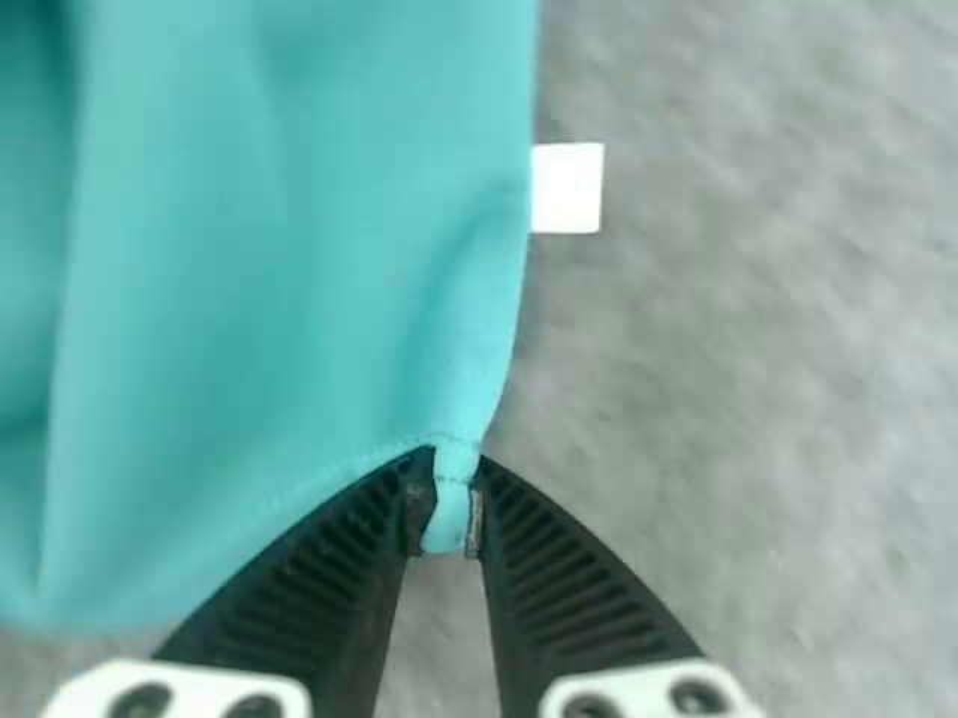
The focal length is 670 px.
Input: How far does the small white tag lie from the point of view of this shot in centimeters? A rough figure will do.
Output: Its depth is about 12 cm.
Input: What's the depth to the teal shirt in centimeters? A rough figure will do.
Output: The depth is 11 cm.
